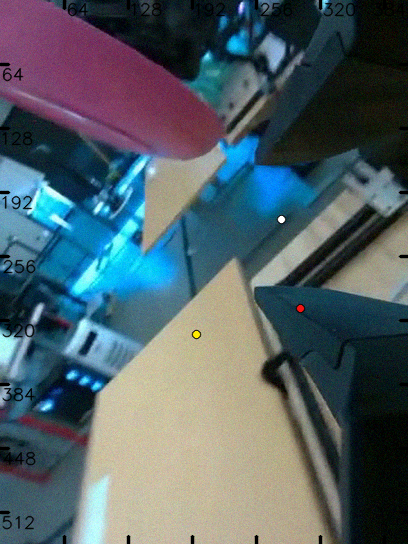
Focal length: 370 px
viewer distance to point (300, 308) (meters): 0.08
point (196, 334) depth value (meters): 1.03
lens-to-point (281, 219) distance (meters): 2.55
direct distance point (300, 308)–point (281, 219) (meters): 2.56
